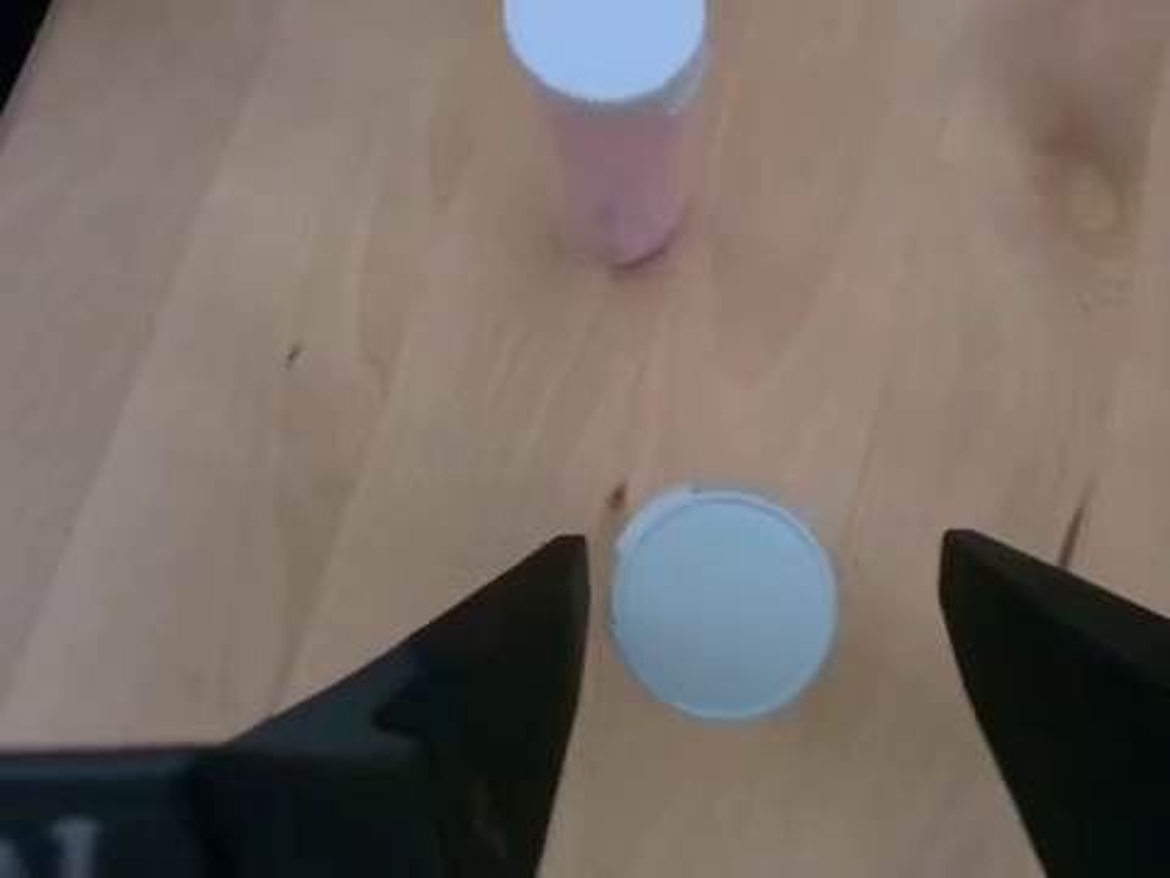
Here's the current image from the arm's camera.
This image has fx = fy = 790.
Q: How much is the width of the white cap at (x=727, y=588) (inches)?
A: 1.0 inches
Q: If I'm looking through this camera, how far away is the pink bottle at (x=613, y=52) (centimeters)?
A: 9.5 centimeters
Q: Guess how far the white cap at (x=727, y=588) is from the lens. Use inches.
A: 3.5 inches
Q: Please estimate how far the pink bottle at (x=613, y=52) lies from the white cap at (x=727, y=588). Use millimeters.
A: 65 millimeters
